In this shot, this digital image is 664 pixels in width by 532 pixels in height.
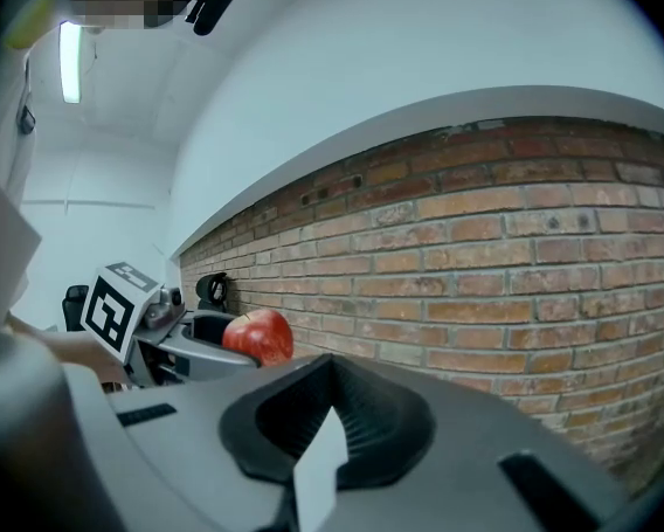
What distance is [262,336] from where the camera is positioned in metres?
0.163

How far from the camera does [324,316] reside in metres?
0.527

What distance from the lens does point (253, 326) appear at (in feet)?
0.544

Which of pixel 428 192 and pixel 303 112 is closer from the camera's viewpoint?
pixel 428 192

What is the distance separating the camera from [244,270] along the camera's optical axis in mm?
801

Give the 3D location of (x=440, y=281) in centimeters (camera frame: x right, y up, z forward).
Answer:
(23.2, -3.2, 34.1)

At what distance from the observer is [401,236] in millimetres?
392

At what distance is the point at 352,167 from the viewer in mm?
460

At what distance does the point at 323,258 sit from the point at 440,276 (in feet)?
1.054

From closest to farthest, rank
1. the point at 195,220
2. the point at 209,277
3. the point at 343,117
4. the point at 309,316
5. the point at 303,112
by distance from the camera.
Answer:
the point at 343,117 → the point at 303,112 → the point at 309,316 → the point at 209,277 → the point at 195,220

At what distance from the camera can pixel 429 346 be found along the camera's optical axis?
0.350 metres

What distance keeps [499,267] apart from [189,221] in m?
1.510

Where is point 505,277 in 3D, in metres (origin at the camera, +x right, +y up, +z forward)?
(0.343, -0.021, 0.261)

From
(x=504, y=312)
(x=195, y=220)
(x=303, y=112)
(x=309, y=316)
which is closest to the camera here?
(x=504, y=312)

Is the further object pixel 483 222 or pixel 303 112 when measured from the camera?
pixel 303 112

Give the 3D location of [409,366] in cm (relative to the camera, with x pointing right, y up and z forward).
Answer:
(18.9, -24.7, 37.4)

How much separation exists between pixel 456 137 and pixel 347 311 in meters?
0.518

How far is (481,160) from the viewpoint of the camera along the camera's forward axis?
0.276m

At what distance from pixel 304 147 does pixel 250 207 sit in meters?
0.494

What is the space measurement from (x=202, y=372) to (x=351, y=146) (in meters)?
0.482

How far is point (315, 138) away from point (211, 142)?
0.930 m

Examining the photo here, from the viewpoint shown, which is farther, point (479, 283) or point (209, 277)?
point (209, 277)

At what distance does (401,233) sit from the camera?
392 mm
